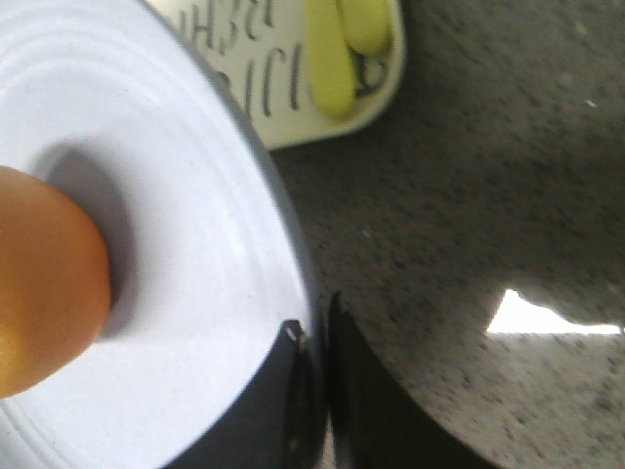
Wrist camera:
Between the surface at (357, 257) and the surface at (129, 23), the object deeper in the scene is the surface at (357, 257).
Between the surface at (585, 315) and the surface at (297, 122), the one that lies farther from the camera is the surface at (297, 122).
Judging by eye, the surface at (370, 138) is 21.4 cm from the camera.
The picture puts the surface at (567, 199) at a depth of 17.6 cm.
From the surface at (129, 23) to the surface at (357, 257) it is 13.5 cm.
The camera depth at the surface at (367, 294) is 22.2 cm.
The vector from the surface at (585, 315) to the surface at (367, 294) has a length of 8.7 cm.
